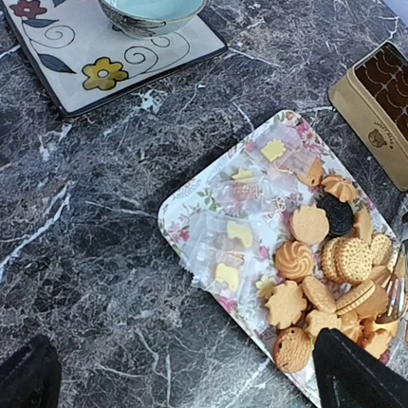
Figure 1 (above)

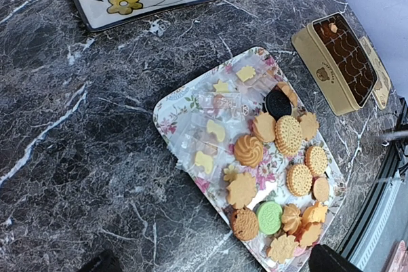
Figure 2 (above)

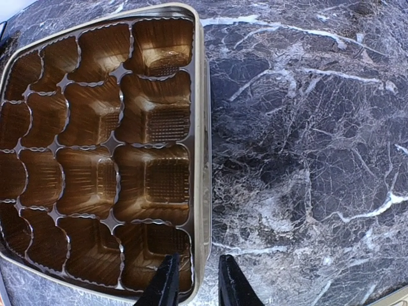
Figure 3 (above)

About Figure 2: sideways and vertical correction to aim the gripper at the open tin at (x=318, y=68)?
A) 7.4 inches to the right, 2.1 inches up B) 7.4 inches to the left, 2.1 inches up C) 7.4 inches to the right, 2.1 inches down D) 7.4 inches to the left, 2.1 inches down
A)

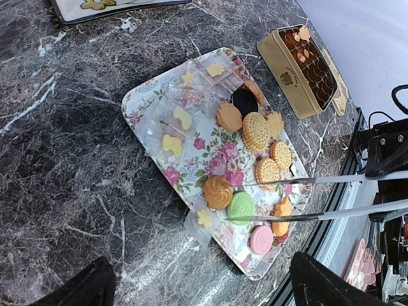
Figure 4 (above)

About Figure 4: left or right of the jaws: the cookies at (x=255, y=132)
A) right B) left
A)

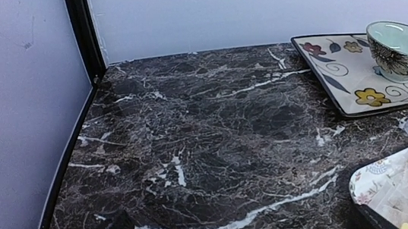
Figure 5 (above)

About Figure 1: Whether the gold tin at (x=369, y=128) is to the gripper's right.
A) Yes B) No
A)

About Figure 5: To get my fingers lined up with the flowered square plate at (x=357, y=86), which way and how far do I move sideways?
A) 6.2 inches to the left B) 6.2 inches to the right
B)

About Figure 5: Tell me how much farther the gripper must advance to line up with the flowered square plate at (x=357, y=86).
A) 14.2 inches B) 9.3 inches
B)

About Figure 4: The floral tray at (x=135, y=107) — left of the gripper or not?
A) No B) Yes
B)

